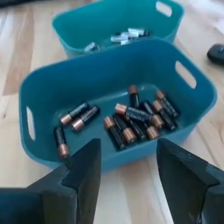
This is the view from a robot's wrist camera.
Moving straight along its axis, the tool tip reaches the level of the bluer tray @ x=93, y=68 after 19.5 centimeters.
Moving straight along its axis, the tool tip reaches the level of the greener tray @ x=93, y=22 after 35.3 centimeters.
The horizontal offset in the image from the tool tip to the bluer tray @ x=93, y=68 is 3.3 centimeters to the left.
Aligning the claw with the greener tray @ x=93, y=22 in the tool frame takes 4.3 centimeters to the left and 8.7 centimeters up.
